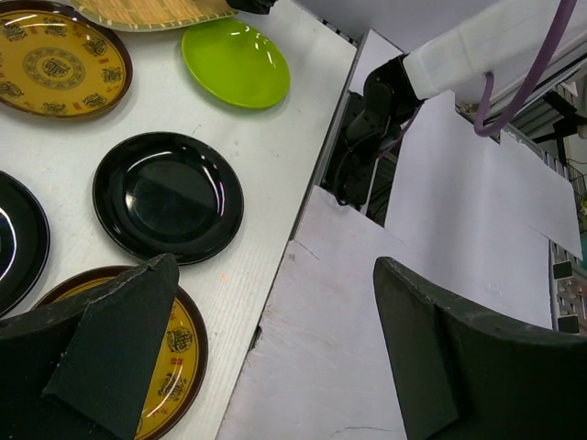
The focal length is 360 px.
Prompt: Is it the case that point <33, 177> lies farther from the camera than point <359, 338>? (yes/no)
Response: No

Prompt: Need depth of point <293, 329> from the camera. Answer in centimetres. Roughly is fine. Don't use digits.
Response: Thirty-nine centimetres

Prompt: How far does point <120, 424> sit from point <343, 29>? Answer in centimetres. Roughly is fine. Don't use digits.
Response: Seventy-four centimetres

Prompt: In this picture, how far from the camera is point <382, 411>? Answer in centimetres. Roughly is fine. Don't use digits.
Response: Forty centimetres

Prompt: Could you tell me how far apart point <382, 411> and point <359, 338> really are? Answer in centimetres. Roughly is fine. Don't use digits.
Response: Eight centimetres

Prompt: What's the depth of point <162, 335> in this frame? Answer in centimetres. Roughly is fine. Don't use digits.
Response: Fourteen centimetres

